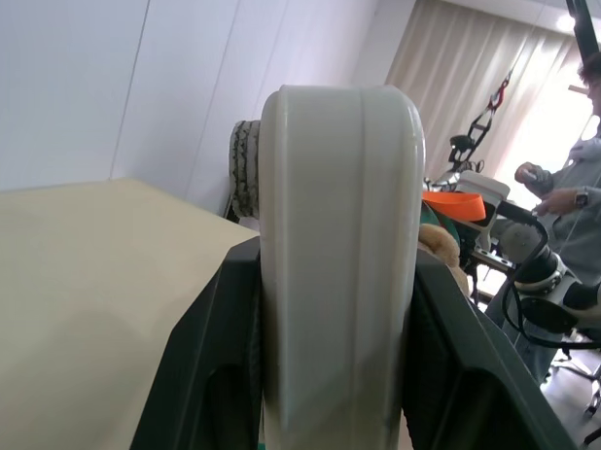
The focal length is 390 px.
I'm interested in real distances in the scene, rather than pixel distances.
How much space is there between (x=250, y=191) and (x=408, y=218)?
30 millimetres

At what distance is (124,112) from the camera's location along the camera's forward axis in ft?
2.482

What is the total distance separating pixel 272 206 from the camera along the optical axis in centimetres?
6.6

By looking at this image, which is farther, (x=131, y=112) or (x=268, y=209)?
(x=131, y=112)

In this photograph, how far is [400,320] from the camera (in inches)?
2.65

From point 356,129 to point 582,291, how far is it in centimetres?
50.3

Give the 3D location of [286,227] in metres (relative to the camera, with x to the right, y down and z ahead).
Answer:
(-0.002, 0.000, 0.066)

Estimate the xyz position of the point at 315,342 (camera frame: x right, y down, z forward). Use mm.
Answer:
(3, 21, 68)

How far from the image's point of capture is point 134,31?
691 millimetres

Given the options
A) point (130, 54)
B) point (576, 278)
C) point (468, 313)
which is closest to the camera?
point (468, 313)

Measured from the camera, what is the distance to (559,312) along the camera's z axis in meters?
0.448

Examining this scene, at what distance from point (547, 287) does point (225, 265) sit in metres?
0.491

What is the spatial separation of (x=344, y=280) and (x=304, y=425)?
0.099 feet

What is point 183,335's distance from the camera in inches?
2.37

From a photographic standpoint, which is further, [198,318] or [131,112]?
[131,112]

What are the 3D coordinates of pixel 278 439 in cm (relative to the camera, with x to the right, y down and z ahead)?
(-0.4, 4.1, 7.2)

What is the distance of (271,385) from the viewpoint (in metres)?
0.071

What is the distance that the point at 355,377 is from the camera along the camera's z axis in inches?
2.71

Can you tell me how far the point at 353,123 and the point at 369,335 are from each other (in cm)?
3.7

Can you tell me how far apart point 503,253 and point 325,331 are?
1.372 ft

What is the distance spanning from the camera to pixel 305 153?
6.6 cm

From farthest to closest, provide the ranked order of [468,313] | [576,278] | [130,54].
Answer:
[130,54], [576,278], [468,313]

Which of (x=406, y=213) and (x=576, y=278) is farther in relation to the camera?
(x=576, y=278)
